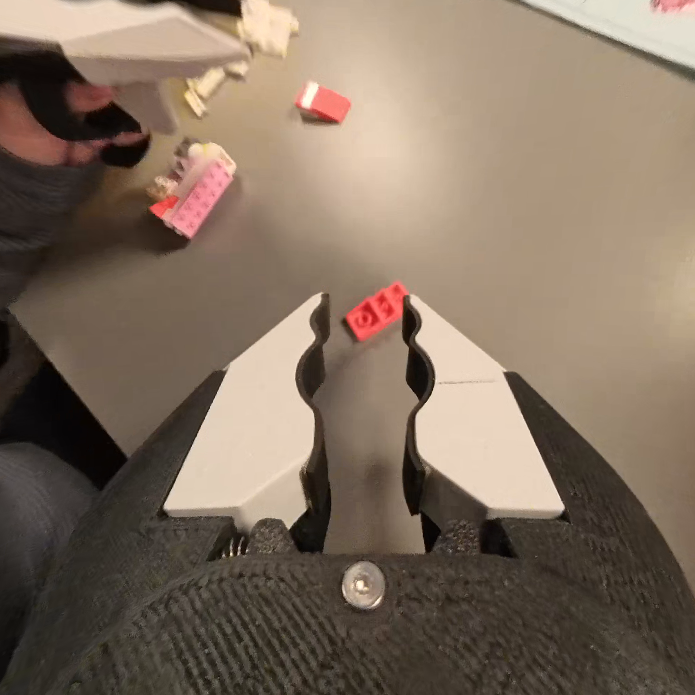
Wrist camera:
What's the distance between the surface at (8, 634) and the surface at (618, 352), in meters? 0.313 m
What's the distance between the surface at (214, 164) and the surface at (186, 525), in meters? 0.217 m
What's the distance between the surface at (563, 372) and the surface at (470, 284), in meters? 0.057 m
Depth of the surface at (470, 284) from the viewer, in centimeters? 17.6 cm
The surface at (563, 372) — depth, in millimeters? 154 mm
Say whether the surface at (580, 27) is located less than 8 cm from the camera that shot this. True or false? False
